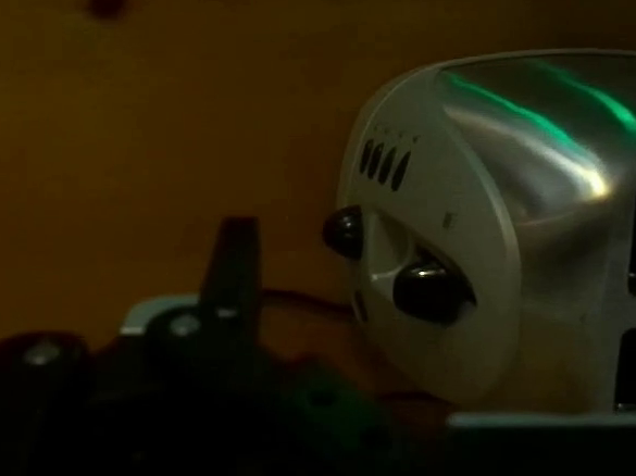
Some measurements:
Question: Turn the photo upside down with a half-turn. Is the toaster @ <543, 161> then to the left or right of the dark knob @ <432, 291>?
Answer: left

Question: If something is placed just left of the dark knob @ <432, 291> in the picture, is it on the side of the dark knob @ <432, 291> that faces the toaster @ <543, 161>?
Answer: no

